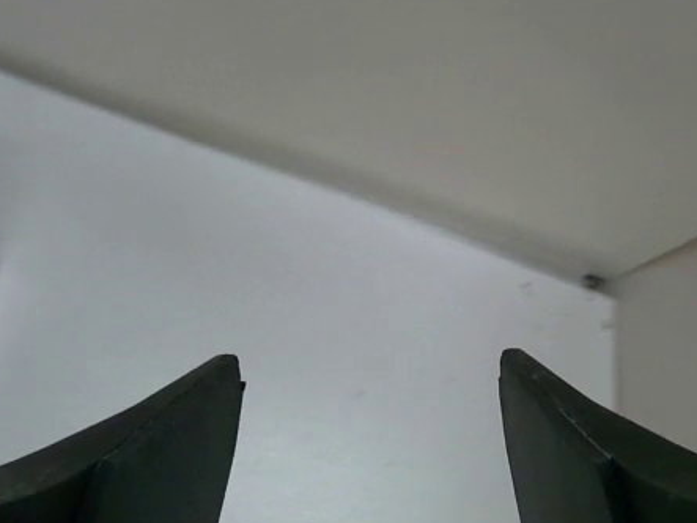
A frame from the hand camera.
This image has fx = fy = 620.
pixel (x=340, y=177) camera range: 22.6 inches.
pixel (x=233, y=498) camera range: 17.2 inches.
pixel (x=318, y=374) camera range: 19.5 inches.
pixel (x=359, y=22) camera range: 16.1 inches.
pixel (x=504, y=341) camera range: 22.6 inches.
pixel (x=452, y=153) camera range: 20.3 inches.
sensor-to-pixel (x=184, y=296) distance: 18.9 inches.
